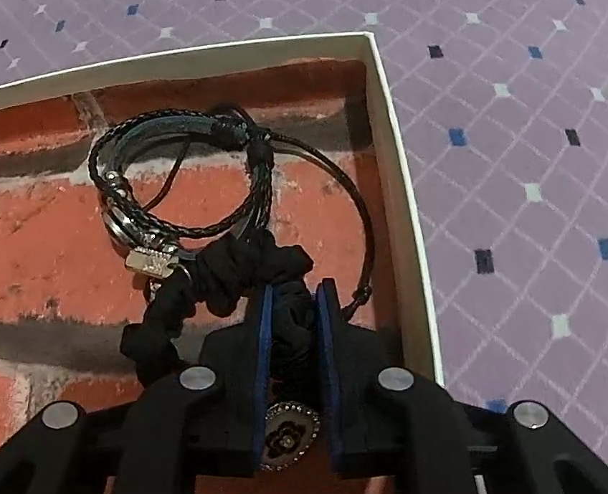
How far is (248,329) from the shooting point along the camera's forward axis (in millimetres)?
92

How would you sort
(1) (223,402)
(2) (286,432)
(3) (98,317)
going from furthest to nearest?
(3) (98,317)
(2) (286,432)
(1) (223,402)

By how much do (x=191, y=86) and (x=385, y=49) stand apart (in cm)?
8.9

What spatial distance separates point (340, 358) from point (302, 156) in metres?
0.094

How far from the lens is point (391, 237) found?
0.440 ft

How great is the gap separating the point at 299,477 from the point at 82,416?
7.2cm

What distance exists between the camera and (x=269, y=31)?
19.3 cm

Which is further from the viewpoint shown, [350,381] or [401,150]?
[401,150]

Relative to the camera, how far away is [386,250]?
0.466 feet

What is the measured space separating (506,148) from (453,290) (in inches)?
2.48

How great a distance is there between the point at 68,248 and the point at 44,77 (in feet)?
0.239

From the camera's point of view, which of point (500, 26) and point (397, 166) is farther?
point (500, 26)

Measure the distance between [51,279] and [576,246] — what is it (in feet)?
0.629

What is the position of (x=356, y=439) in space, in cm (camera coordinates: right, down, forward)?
(0.9, 3.1, 6.7)

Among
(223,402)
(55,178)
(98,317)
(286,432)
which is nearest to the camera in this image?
(223,402)

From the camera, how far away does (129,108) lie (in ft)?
0.550

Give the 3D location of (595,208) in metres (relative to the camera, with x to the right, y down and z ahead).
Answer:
(0.111, -0.011, 0.142)

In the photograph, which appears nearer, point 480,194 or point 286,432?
point 286,432

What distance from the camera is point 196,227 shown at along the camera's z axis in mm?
151

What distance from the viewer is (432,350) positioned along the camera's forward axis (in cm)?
9.7

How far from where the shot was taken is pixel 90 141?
17.3 cm

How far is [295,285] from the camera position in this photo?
0.119 meters

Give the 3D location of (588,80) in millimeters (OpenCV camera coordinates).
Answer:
(136, -73, 167)
